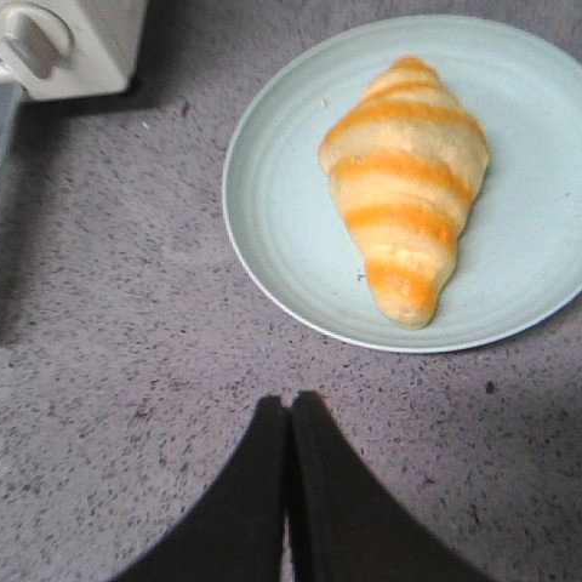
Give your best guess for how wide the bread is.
0.077 meters
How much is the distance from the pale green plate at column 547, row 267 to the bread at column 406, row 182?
0.079 meters
